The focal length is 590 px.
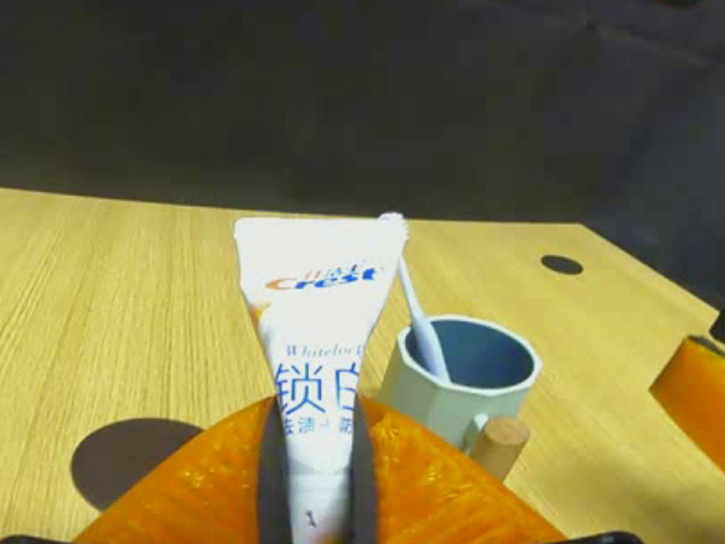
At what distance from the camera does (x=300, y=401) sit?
0.401 feet

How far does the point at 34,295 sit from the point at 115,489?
23.5cm

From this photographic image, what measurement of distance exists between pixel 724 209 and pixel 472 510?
962mm

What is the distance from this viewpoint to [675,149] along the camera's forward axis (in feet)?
2.491

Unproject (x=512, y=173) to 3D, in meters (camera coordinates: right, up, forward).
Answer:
(0.196, 0.139, 0.718)

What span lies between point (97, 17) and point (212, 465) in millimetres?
527

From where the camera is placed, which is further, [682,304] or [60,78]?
[682,304]

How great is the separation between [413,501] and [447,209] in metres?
0.658

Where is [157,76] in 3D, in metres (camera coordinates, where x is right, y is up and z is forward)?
(-0.209, 0.219, 0.522)

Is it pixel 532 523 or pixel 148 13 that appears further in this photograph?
pixel 148 13

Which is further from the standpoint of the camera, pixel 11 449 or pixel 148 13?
pixel 148 13

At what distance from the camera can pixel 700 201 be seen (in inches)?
32.40

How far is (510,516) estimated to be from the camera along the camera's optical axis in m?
0.092

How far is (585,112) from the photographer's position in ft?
2.230

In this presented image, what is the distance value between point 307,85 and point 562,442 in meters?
0.461

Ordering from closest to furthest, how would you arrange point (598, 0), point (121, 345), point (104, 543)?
point (104, 543)
point (121, 345)
point (598, 0)

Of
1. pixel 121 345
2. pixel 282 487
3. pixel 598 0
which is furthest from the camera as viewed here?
pixel 598 0

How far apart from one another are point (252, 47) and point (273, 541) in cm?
54.7

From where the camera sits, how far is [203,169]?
0.610 metres

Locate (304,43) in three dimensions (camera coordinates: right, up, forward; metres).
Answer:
(-0.058, 0.262, 0.539)

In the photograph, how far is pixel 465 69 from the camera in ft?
1.974

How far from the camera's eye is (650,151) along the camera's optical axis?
752mm

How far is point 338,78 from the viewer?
0.576 meters
